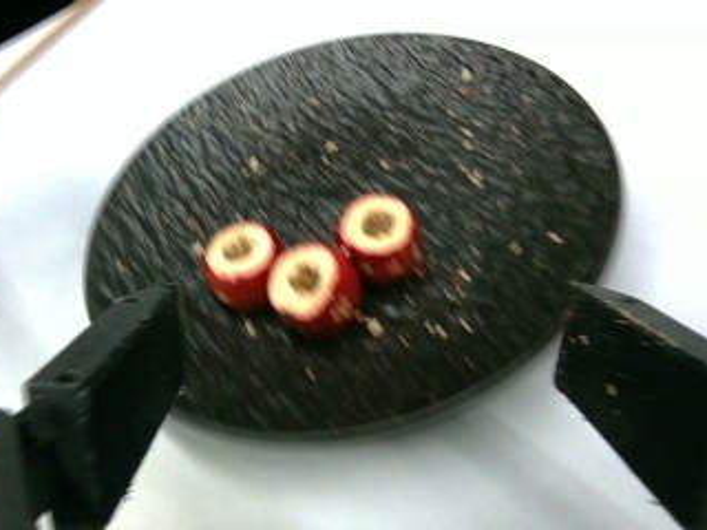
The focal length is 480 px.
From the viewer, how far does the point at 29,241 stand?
248 millimetres

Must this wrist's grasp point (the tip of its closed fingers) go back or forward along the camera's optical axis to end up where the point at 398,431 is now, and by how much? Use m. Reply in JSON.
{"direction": "forward", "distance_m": 0.039}

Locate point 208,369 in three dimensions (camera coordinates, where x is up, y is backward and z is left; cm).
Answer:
(-3.5, -15.9, 4.9)

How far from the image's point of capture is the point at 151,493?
15.5cm

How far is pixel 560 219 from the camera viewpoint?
0.16m

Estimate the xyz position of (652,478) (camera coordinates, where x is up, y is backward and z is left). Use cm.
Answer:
(-3.2, -7.4, -4.5)

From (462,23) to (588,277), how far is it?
0.20 metres

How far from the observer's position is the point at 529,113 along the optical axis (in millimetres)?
196

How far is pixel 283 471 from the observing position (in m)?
0.15

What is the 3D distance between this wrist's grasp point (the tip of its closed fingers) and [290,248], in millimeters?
85

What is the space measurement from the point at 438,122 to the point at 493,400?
0.12 meters

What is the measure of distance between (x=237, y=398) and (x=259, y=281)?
4.0 centimetres

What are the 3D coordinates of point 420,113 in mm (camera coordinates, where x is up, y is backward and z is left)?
(68, -218, -30)

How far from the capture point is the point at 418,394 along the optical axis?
0.448 ft

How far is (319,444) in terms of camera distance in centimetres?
15.4

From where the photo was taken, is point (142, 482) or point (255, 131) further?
point (255, 131)

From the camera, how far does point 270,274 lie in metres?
0.17

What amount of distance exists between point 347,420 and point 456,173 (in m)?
0.11

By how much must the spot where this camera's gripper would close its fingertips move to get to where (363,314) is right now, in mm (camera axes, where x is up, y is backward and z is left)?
(-11, -54, 0)

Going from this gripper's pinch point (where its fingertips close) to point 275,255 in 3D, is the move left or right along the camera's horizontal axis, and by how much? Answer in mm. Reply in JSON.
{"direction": "left", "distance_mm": 31}

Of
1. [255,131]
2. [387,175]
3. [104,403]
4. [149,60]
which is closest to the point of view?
[104,403]

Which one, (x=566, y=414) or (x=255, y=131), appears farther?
(x=255, y=131)

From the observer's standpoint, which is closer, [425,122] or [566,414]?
[566,414]

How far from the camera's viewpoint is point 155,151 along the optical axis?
231mm

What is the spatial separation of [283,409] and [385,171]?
110 mm

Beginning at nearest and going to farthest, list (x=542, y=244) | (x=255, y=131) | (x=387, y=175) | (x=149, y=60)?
(x=542, y=244) < (x=387, y=175) < (x=255, y=131) < (x=149, y=60)
